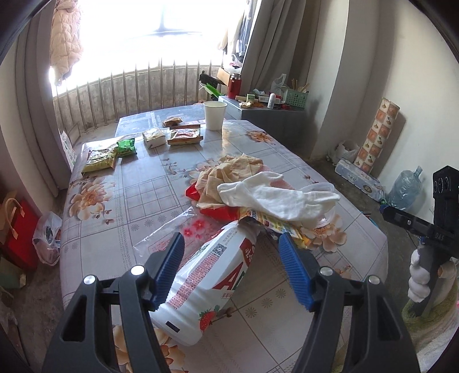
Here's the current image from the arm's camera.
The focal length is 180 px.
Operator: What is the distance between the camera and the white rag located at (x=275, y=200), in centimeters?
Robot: 25.0
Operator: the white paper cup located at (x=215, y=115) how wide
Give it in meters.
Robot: 0.060
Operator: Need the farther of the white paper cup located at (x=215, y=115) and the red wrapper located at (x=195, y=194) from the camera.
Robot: white paper cup
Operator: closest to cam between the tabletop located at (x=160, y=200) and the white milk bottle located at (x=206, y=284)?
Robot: white milk bottle
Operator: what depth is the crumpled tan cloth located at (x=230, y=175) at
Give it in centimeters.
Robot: 30.2
